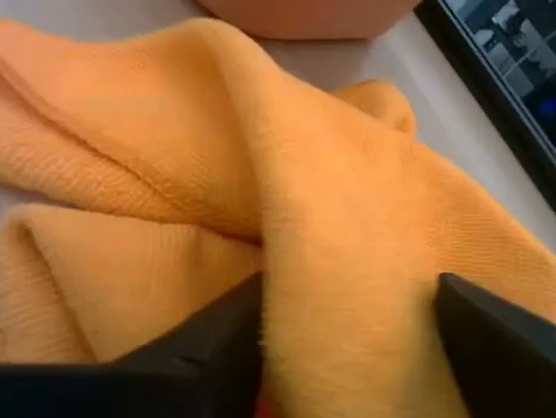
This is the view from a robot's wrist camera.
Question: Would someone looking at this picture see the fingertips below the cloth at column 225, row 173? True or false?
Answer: true

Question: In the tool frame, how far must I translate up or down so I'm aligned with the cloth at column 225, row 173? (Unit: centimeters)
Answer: 3.0 up

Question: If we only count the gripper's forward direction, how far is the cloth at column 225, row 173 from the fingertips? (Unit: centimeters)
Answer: 0.8

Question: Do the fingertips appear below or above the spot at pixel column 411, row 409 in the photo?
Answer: above

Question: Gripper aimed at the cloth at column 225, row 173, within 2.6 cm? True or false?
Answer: false

